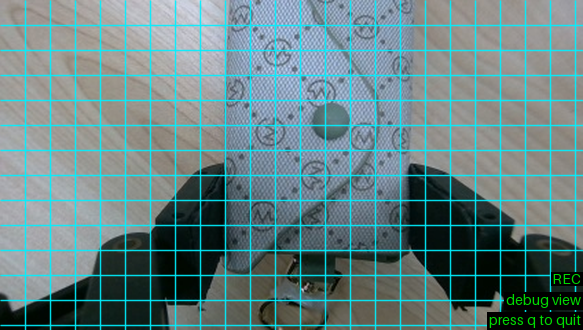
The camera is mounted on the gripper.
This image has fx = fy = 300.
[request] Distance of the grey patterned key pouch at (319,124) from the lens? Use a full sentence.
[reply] The grey patterned key pouch at (319,124) sits 3.2 in from the camera.
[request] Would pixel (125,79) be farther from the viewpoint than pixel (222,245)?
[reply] yes
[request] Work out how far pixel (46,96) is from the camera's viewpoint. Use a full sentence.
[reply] Seen from the camera, pixel (46,96) lies at a depth of 4.7 in.
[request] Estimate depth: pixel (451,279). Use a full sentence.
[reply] The distance from the camera to pixel (451,279) is 2.8 in.
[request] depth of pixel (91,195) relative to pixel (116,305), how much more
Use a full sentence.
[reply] Along the optical axis, pixel (91,195) lies beyond pixel (116,305) by 2.8 in.
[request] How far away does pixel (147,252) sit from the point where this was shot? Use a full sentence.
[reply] From the lens, pixel (147,252) is about 2.4 in away.
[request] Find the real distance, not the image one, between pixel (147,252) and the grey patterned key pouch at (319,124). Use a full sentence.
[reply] The straight-line distance between pixel (147,252) and the grey patterned key pouch at (319,124) is 2.0 in.
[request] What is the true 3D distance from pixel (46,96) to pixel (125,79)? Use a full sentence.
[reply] As the crow flies, pixel (46,96) to pixel (125,79) is 1.3 in.
